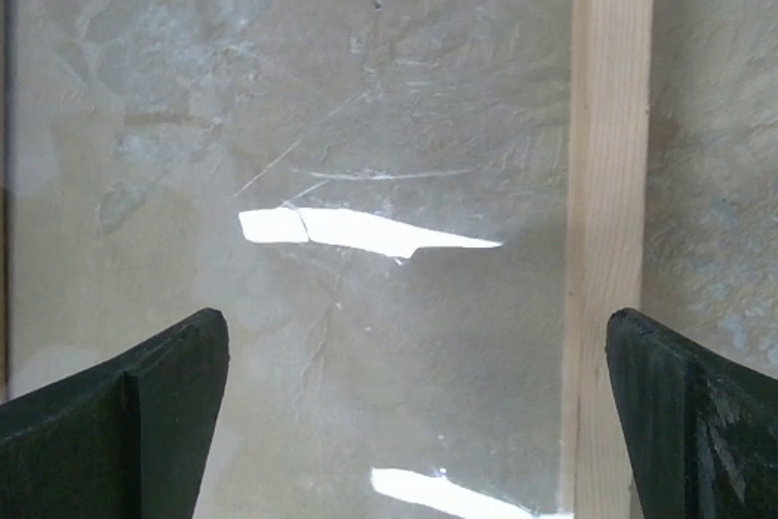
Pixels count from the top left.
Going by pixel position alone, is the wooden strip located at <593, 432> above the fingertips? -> No.
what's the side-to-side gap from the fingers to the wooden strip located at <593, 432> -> My estimate is 49 millimeters right.
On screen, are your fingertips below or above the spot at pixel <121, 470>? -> The fingertips appear above the spot at pixel <121, 470> in the photo.
